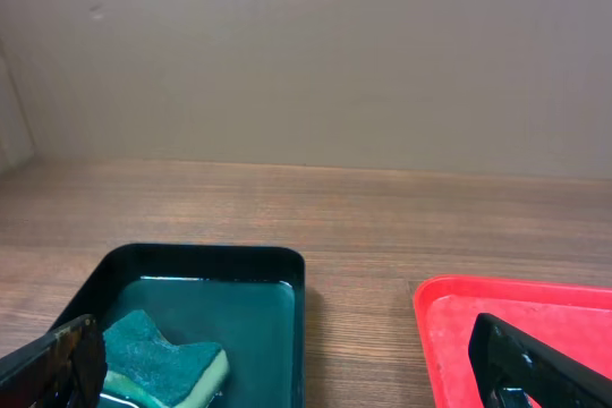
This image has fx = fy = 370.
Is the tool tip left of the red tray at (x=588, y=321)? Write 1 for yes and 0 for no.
1
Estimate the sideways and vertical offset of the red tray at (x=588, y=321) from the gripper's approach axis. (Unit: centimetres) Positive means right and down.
(26.4, 15.9)
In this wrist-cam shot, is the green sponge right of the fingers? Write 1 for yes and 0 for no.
0
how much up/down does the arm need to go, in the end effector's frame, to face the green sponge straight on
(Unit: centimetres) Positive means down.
13.6
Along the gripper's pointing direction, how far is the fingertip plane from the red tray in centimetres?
17.2
